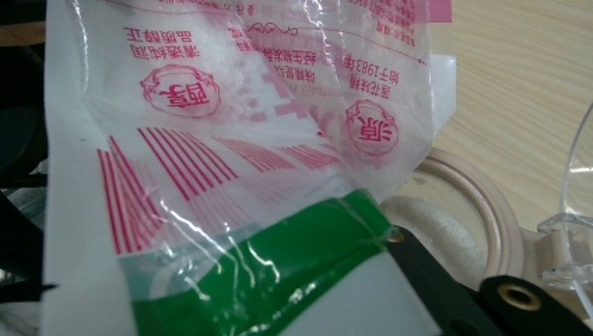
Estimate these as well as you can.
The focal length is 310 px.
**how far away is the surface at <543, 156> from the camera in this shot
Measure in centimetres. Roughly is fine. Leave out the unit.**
21

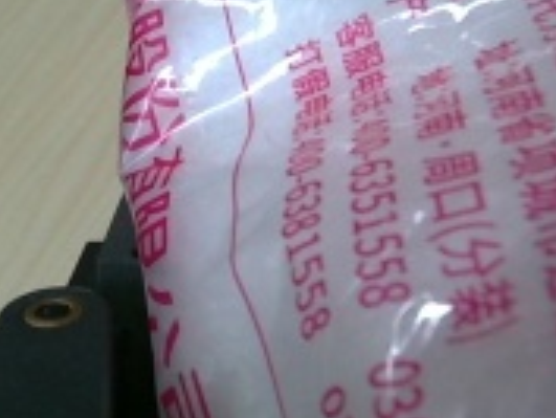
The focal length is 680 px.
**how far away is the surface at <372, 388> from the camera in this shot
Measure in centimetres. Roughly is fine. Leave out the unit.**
6

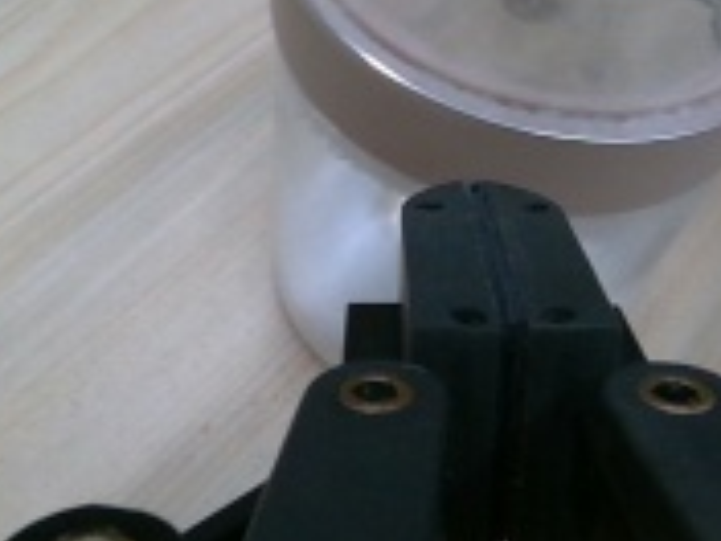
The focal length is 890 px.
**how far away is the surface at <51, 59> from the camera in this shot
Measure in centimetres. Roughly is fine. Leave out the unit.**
23

